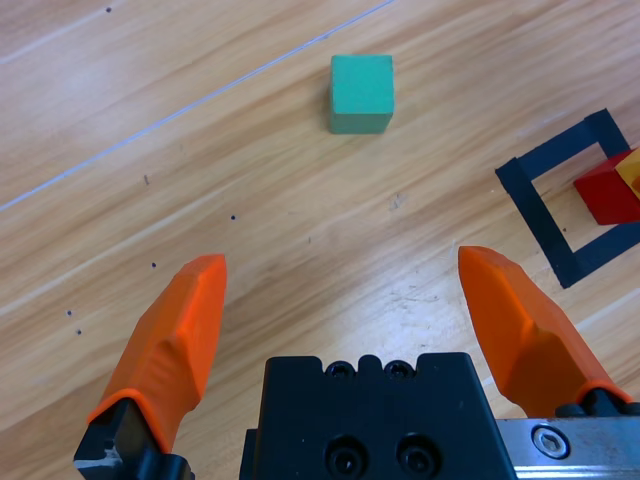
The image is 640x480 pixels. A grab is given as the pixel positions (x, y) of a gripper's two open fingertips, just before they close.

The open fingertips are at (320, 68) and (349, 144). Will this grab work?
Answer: Yes

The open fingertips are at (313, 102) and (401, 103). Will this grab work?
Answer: Yes

